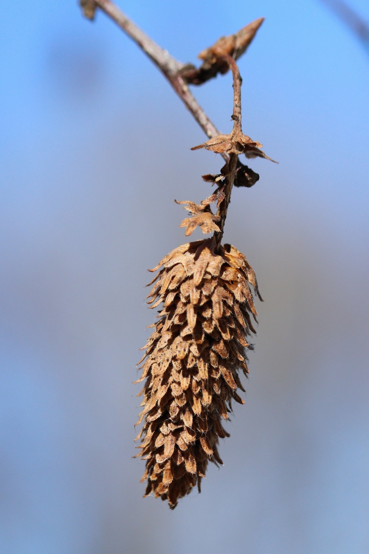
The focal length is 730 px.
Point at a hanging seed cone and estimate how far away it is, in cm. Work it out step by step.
Location: (194, 362)
Edges: (169, 506), (214, 242)
Size in pixels = √((214 - 169)² + (506 - 242)²) = 268 px
True size ≈ 2.6 cm
Distance from the camera = focal length · true size / size in pixels = 730 · 2.6 / 268 = 7.1 cm
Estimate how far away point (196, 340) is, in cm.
6.9
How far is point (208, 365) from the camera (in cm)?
7.0
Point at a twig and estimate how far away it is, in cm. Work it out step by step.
Location: (232, 157)
Edges: (217, 248), (234, 60)
Size in pixels = √((234 - 217)² + (248 - 60)²) = 189 px
True size ≈ 1.8 cm
Distance from the camera = focal length · true size / size in pixels = 730 · 1.8 / 189 = 7.0 cm
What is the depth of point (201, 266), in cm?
6.9
